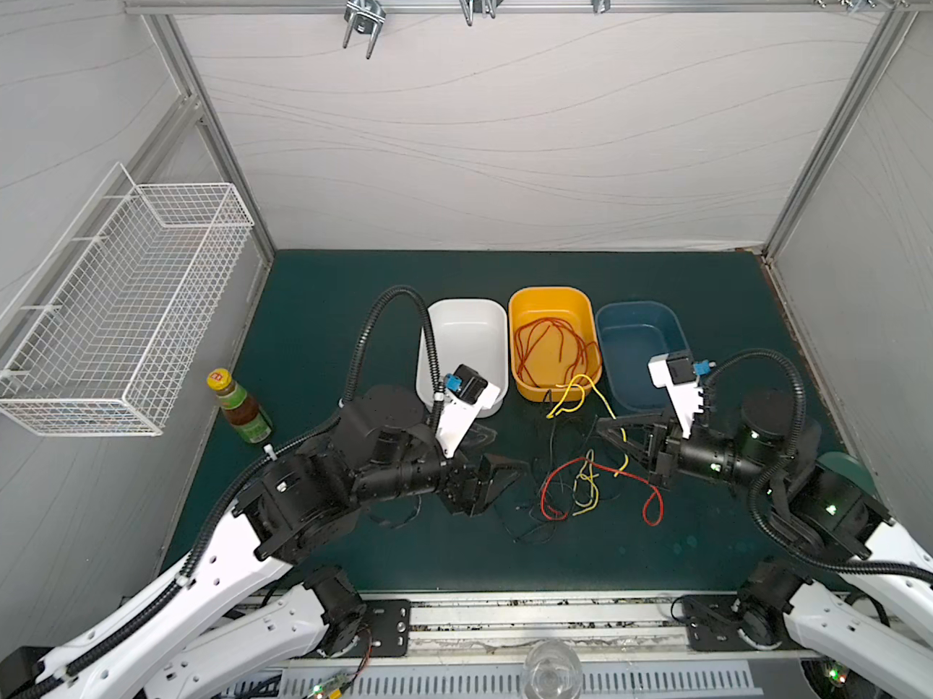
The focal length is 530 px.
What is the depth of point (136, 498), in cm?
80.5
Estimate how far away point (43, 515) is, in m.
0.642
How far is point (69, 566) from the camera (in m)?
0.675
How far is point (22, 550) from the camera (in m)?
0.610
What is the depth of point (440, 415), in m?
0.544
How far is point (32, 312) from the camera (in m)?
0.611
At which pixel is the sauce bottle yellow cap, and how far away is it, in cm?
(239, 410), 84.0 cm
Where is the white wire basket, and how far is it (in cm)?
(106, 328), 69.7 cm
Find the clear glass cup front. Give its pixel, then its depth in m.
(551, 680), 0.646 m
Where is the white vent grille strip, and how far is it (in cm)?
(317, 686), 69.3 cm
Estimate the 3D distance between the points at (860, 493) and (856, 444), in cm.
55.9
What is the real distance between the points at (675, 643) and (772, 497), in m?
0.334
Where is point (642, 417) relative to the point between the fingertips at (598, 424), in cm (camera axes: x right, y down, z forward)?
4.8, -1.6, -2.6
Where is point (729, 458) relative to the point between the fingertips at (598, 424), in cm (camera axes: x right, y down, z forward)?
12.7, 1.7, -8.5
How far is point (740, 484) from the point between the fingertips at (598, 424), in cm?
16.9
